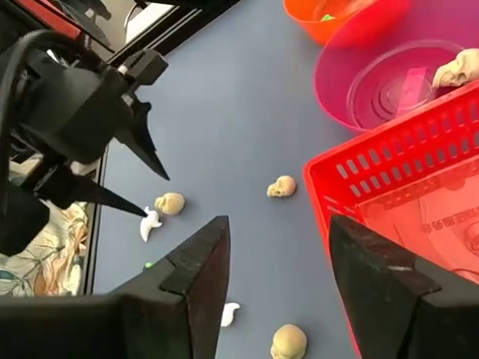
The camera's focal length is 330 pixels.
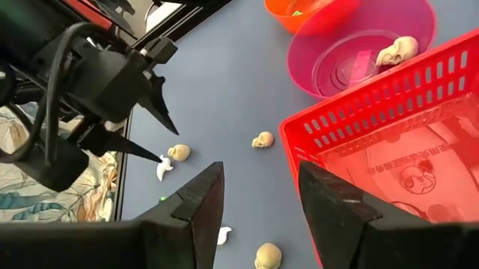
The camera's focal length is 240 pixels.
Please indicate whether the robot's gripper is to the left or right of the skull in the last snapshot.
left

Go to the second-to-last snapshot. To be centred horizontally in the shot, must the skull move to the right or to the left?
left

